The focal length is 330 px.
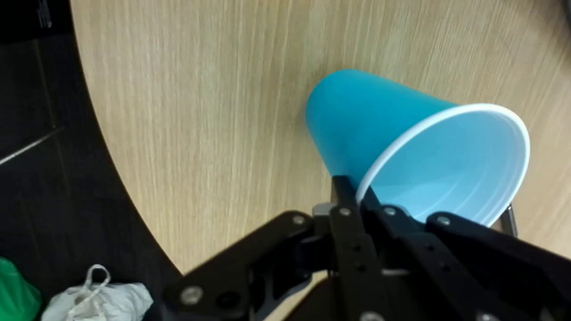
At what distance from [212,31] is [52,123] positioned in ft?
3.53

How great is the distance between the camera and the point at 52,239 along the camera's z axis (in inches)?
49.64

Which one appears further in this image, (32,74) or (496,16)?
(32,74)

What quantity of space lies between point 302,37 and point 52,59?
1.03 m

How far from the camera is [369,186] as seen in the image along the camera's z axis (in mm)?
150

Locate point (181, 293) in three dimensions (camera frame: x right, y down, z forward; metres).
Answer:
(-0.028, 0.035, 0.086)

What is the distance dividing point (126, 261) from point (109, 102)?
4.101 feet

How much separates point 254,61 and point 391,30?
105mm

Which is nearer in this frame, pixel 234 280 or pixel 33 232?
pixel 234 280

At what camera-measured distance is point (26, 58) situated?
963mm

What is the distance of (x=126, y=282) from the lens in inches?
53.41

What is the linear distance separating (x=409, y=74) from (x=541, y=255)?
18.5cm

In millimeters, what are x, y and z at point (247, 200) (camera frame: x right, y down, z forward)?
(-38, 37, 308)

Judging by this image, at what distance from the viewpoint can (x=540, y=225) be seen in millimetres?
323

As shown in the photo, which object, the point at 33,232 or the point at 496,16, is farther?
the point at 33,232

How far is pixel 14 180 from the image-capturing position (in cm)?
114.5

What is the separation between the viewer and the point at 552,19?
0.791 ft

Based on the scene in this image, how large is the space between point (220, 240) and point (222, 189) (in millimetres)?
61

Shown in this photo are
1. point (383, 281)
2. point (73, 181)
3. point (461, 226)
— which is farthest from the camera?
point (73, 181)

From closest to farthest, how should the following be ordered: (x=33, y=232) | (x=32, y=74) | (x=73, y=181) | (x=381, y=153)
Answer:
(x=381, y=153), (x=32, y=74), (x=73, y=181), (x=33, y=232)

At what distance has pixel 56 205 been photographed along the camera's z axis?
119.6 centimetres

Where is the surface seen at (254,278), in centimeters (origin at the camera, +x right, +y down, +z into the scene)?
(-1.0, 3.5, 9.7)

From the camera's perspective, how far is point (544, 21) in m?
0.24
